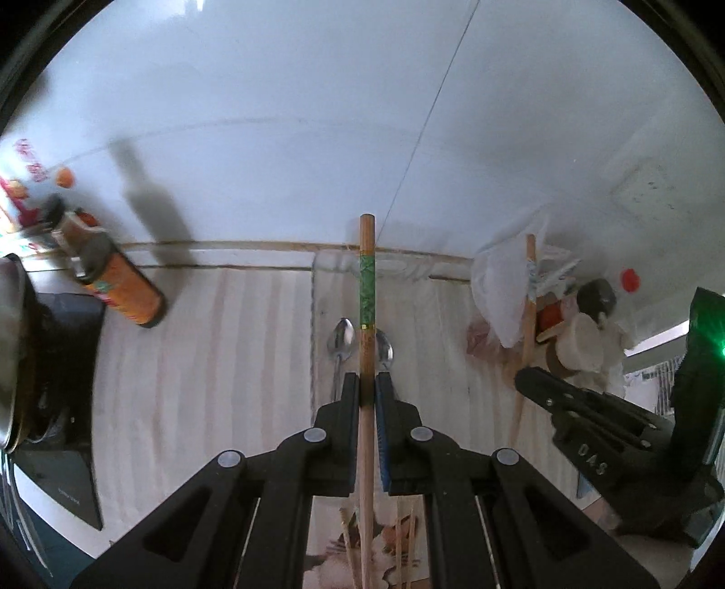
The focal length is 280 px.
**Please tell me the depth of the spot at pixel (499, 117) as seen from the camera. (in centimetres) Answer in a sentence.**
The estimated depth of the spot at pixel (499, 117) from the camera is 17.7 centimeters.

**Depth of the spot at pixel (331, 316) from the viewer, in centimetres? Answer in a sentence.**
The spot at pixel (331, 316) is at a depth of 37.8 centimeters.

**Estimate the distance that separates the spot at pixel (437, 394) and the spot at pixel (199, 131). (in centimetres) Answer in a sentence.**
The vector from the spot at pixel (437, 394) to the spot at pixel (199, 131) has a length of 41.8 centimeters.

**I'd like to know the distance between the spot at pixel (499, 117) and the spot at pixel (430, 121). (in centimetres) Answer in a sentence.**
The Euclidean distance from the spot at pixel (499, 117) to the spot at pixel (430, 121) measures 6.2 centimeters.

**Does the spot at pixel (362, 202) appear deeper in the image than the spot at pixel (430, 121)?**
Yep.

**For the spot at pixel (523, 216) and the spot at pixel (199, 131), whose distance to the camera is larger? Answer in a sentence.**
Between the spot at pixel (523, 216) and the spot at pixel (199, 131), the greater distance from the camera belongs to the spot at pixel (523, 216).

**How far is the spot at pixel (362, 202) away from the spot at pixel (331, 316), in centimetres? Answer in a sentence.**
A straight line from the spot at pixel (362, 202) to the spot at pixel (331, 316) would be 16.1 centimeters long.

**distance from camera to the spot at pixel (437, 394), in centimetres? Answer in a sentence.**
Along the camera's viewing axis, the spot at pixel (437, 394) is 36.6 centimeters out.

